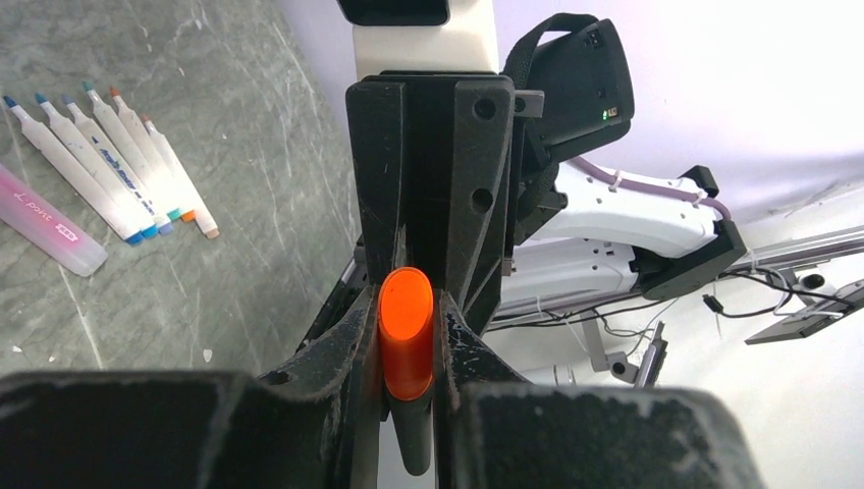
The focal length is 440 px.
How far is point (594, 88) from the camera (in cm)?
22.9
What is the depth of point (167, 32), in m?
0.407
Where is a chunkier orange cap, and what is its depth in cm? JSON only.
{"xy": [406, 289], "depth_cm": 12.3}
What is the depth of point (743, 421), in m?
1.186
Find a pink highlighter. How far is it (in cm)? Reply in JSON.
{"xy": [28, 213], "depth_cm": 25.3}
